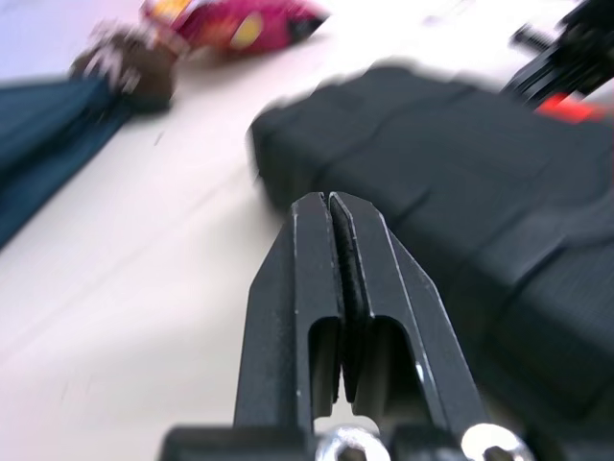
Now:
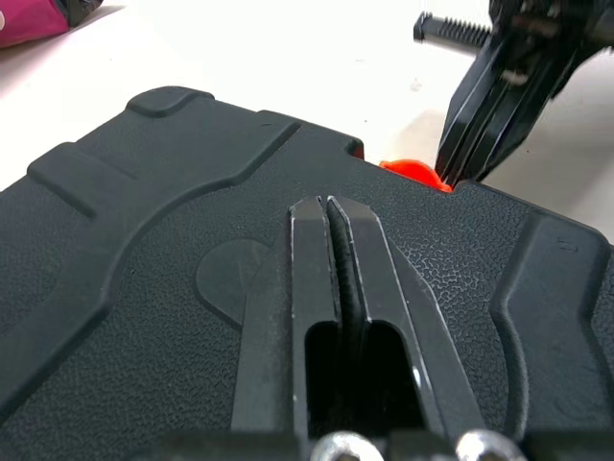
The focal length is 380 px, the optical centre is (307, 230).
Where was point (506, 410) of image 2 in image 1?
on the gripper
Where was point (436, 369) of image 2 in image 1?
on the gripper
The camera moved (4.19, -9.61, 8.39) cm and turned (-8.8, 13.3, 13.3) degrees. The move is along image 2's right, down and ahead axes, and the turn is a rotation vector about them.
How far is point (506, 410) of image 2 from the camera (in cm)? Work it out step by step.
In image 1: it moves with the camera, so can't triangulate
Depth ≈ 8.1 cm
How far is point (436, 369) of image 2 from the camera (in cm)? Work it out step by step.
In image 1: it moves with the camera, so can't triangulate
Depth ≈ 5.5 cm
